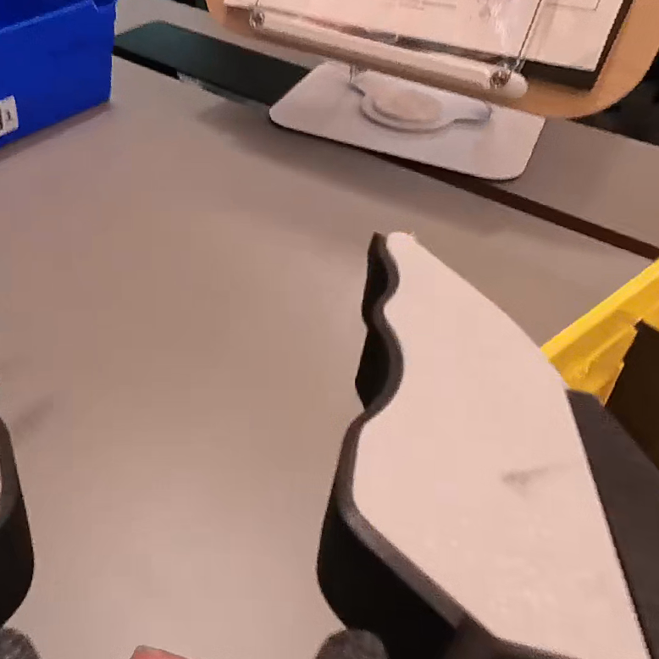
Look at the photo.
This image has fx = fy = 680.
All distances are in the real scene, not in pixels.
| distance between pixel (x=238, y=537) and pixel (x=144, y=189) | 305 mm |
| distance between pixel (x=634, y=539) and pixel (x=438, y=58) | 460 mm |
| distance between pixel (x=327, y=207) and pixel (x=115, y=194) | 167 mm |
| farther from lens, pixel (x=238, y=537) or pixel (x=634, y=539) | pixel (x=238, y=537) |
